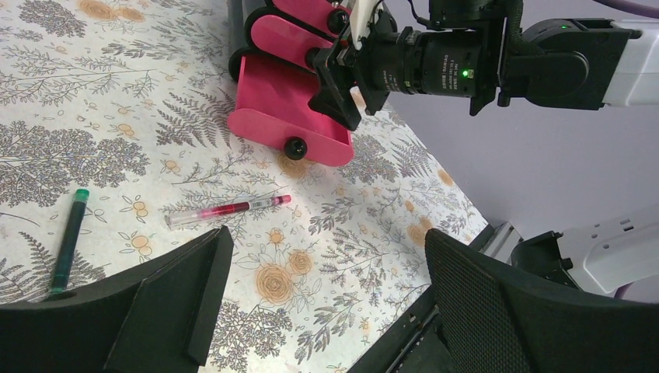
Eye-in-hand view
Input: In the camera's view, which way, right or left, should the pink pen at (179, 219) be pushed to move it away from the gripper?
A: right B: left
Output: B
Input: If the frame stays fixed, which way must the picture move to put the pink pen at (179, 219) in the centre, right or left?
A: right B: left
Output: A
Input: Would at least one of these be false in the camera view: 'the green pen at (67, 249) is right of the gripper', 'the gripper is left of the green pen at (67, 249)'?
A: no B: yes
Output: B
